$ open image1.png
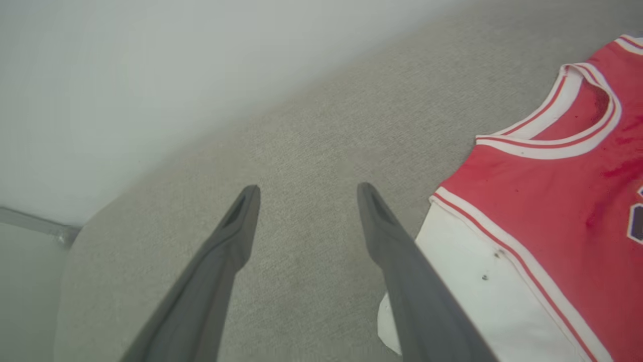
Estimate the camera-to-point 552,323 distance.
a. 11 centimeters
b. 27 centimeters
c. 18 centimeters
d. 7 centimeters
c
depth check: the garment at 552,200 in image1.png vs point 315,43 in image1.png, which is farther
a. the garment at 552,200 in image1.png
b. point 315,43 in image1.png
b
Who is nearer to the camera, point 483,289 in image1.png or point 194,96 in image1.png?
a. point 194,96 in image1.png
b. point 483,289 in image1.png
b
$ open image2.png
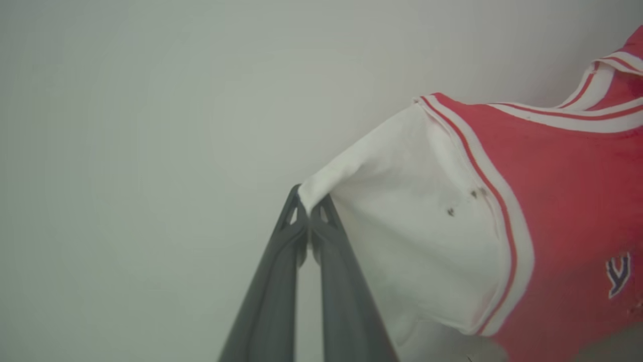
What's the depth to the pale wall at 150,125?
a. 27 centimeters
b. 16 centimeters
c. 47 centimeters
a
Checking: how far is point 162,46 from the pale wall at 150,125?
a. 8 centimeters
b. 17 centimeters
a
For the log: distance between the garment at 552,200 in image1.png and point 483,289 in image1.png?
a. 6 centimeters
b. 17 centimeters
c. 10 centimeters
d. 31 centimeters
c
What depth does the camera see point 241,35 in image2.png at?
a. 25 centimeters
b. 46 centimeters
a
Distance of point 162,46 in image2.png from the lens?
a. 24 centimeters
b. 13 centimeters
a
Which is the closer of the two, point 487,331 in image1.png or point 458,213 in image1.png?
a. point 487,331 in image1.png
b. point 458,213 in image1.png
a
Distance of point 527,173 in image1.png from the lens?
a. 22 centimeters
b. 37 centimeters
a
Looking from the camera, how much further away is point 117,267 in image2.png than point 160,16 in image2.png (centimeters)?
5 centimeters.
